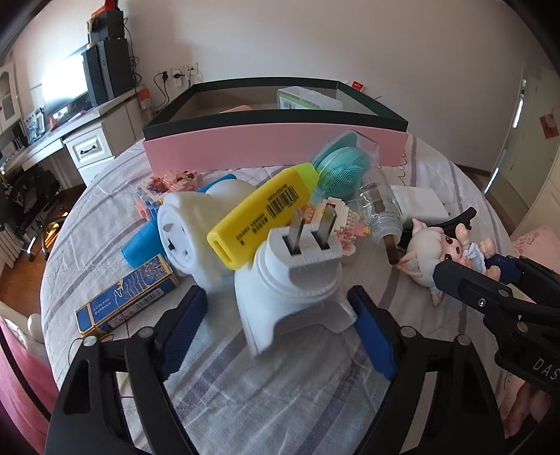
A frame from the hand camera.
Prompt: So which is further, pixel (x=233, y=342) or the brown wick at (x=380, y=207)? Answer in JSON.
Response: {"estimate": "brown wick at (x=380, y=207)"}

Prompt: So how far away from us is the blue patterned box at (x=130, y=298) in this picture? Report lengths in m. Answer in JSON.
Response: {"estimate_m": 0.100}

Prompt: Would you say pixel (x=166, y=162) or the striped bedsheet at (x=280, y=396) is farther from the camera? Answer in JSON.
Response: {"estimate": "pixel (x=166, y=162)"}

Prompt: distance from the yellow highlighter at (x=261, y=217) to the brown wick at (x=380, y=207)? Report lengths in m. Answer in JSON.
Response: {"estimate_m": 0.089}

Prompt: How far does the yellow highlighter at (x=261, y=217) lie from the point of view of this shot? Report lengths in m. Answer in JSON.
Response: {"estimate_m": 0.102}

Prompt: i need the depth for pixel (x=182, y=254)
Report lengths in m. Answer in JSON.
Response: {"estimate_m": 0.104}

